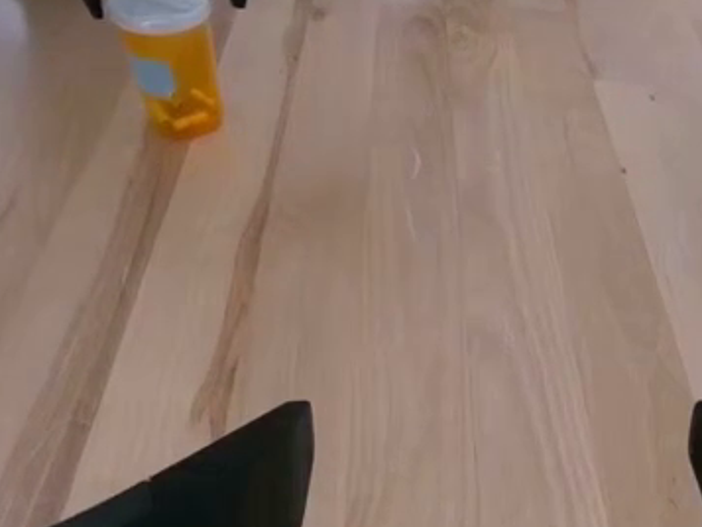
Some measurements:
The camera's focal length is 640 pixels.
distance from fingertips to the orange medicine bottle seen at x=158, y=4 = 283 millimeters.
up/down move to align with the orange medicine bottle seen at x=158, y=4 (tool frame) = Up 87 millimeters.
